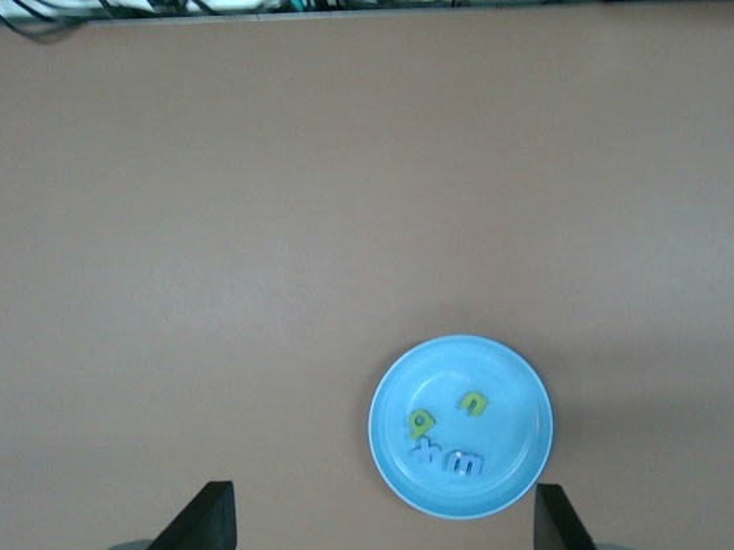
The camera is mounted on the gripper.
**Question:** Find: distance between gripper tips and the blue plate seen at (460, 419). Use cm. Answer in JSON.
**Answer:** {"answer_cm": 41.4}

